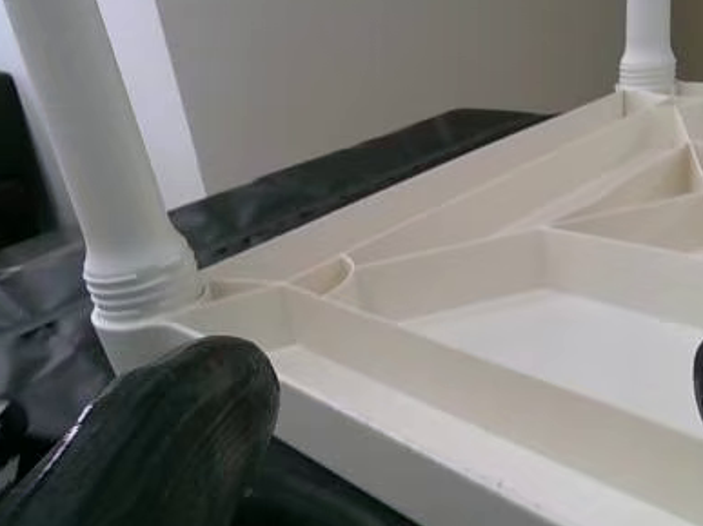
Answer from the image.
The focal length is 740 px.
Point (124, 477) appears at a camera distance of 3 inches.
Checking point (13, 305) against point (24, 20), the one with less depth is point (24, 20).
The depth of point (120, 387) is 3 inches.
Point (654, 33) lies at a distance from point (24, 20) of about 18 inches.
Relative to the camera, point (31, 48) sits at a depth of 13 inches.
